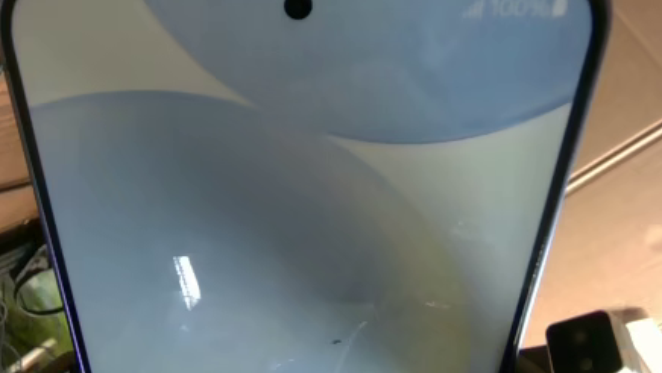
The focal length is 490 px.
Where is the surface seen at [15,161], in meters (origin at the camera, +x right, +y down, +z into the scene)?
(-0.216, -0.018, 0.317)

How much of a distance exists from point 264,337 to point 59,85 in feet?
0.16

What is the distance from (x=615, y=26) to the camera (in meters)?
0.81

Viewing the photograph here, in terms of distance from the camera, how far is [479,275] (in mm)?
75

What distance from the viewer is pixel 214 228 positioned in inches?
2.74

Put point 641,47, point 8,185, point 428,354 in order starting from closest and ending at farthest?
1. point 428,354
2. point 8,185
3. point 641,47

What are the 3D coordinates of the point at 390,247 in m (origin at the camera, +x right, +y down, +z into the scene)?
(0.008, 0.009, 0.073)

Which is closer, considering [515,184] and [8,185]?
[515,184]

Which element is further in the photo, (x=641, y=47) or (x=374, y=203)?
(x=641, y=47)

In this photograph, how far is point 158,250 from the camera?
0.231 feet

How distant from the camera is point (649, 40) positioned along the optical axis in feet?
2.65

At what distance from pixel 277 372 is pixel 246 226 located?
29mm

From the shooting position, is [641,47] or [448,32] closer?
[448,32]

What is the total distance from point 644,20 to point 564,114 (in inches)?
35.11

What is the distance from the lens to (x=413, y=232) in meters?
0.07

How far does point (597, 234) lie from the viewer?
916 millimetres

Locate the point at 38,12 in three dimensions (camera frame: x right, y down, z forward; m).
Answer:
(-0.034, -0.020, 0.055)

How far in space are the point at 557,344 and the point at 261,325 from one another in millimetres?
306

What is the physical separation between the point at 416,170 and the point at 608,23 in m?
0.03

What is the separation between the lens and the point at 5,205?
360 mm

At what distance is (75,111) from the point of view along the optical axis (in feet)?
0.20

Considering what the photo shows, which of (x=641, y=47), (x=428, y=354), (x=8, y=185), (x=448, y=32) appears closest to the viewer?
(x=448, y=32)

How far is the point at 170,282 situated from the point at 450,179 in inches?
1.71
